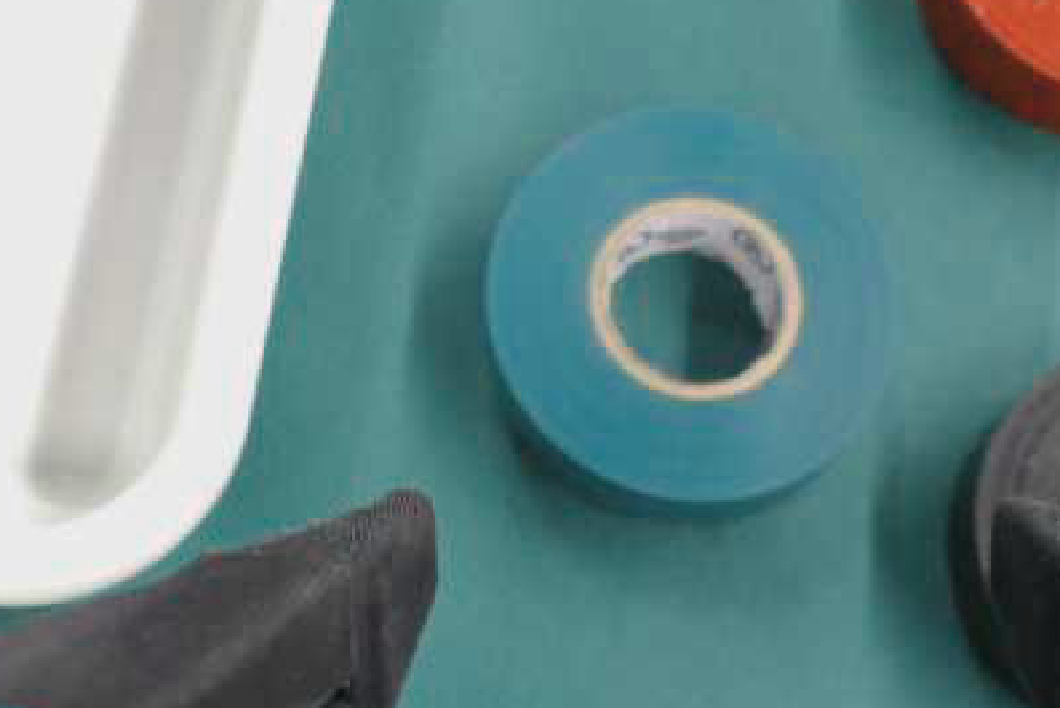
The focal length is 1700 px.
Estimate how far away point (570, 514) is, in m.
0.296
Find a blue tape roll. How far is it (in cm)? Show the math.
Location: (711, 183)
Endpoints: (686, 110), (686, 511)
Size in pixels = 511 − 110 = 401 px
Real size ≈ 7.3 cm
Distance = focal length × real size ÷ size in pixels = 1700 × 7.3 ÷ 401 = 30.9 cm
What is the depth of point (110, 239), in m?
0.298
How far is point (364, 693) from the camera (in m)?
0.147
